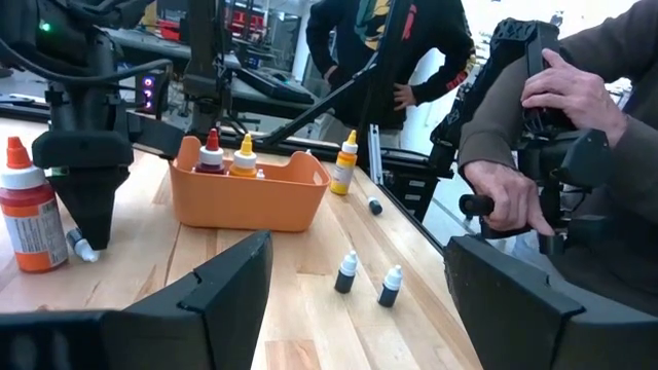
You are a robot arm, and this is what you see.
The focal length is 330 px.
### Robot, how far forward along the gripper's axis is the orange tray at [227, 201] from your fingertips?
Approximately 28.9 cm.

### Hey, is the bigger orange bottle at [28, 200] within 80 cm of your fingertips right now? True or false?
true

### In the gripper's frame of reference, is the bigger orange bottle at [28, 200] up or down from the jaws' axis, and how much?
Move the gripper 5.1 cm down.

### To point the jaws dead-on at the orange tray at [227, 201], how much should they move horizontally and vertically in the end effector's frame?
Go 14.2 cm to the left and 10.4 cm down.

